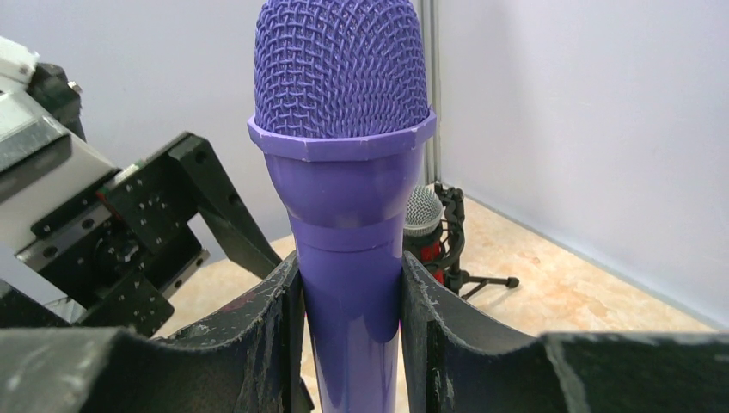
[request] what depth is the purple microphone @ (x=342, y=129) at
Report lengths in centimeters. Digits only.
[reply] 8.5
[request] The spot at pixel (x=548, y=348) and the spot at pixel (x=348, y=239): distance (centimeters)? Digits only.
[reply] 6.8
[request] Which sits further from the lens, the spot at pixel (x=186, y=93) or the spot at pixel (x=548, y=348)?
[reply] spot at pixel (x=186, y=93)
